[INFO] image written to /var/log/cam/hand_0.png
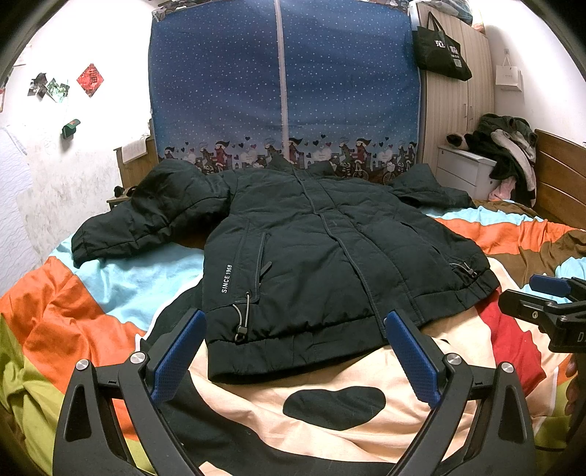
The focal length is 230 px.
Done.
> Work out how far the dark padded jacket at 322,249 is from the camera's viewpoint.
approx. 13.7 in
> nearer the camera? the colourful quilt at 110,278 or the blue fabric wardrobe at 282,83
the colourful quilt
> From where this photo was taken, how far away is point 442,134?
approx. 42.3 in
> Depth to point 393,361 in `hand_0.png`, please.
approx. 8.0 in
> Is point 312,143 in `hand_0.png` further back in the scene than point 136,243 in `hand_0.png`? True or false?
true
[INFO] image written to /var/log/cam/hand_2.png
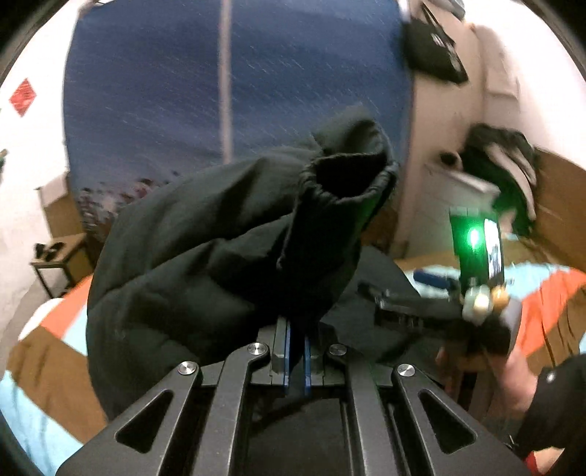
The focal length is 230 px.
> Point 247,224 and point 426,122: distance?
approx. 47.7 in
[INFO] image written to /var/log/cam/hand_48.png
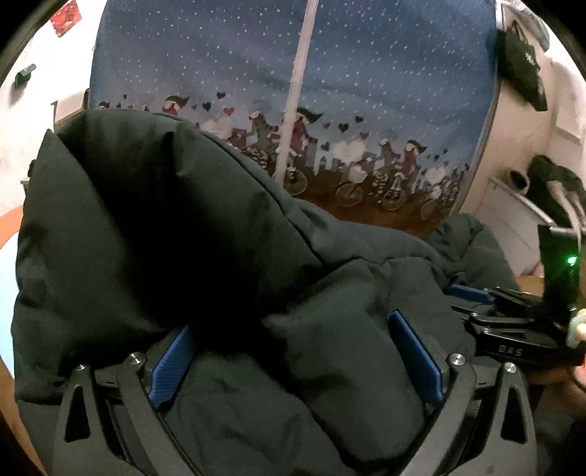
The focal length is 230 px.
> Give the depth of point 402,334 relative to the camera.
approx. 3.5 in
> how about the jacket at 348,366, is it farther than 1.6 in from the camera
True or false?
true
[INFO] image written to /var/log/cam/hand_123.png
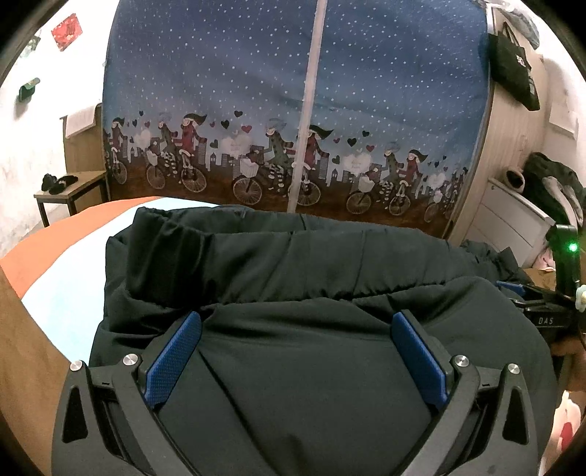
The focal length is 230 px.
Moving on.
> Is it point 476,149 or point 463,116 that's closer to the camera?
point 463,116
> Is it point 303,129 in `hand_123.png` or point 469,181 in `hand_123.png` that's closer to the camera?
point 303,129 in `hand_123.png`
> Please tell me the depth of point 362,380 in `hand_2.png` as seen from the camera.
approx. 2.5 in
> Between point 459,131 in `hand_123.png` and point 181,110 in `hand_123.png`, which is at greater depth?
point 459,131 in `hand_123.png`
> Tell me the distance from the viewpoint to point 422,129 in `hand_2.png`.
approx. 35.3 in
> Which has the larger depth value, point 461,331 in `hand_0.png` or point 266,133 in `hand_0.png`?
point 266,133 in `hand_0.png`
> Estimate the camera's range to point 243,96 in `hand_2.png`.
approx. 24.6 in
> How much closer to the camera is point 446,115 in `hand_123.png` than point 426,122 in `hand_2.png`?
12.2 in
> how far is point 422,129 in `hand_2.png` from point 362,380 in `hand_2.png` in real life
approx. 48.4 in
